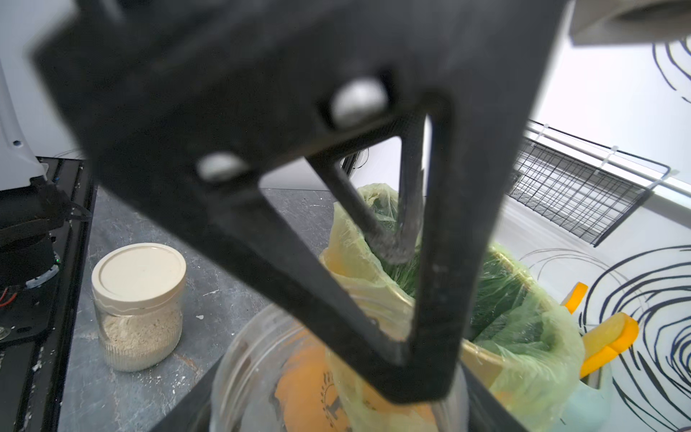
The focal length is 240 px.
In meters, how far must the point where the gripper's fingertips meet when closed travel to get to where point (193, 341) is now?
0.341

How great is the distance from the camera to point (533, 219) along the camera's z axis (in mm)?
546

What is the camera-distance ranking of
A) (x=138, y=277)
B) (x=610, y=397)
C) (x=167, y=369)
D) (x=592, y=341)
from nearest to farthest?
(x=138, y=277) < (x=167, y=369) < (x=610, y=397) < (x=592, y=341)

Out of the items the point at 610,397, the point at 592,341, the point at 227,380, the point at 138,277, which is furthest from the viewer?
the point at 592,341

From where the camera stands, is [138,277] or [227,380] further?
[138,277]

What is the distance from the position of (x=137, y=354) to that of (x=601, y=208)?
2.491ft

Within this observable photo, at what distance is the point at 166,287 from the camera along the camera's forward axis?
0.253 m

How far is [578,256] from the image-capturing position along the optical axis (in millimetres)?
490

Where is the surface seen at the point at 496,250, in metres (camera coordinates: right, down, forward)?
(0.199, 0.042, 0.304)

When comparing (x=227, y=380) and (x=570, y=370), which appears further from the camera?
(x=570, y=370)

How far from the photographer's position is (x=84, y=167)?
520mm

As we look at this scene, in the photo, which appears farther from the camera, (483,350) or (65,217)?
(65,217)

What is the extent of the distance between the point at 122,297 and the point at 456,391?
0.951ft

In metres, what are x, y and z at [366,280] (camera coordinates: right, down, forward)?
(0.020, 0.044, 0.173)

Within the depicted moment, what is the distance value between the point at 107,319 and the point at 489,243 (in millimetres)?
335

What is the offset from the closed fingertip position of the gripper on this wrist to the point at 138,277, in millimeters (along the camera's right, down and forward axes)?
(-210, 10, 157)

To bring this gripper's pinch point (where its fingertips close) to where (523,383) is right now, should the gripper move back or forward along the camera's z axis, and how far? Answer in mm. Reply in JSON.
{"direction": "forward", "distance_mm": 57}

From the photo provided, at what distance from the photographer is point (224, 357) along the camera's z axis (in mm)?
80

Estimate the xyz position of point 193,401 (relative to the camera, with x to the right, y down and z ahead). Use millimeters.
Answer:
(-39, 46, 64)

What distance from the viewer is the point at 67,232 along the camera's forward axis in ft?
1.263

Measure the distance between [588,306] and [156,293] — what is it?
0.727 m

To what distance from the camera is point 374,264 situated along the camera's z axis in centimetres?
17.7

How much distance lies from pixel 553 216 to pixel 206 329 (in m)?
0.692

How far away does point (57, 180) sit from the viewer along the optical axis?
46.9 cm

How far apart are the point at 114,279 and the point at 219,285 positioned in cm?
19.3

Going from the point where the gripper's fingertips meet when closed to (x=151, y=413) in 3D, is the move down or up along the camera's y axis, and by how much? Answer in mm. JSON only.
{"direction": "down", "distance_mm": 156}

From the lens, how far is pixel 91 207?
1.478 feet
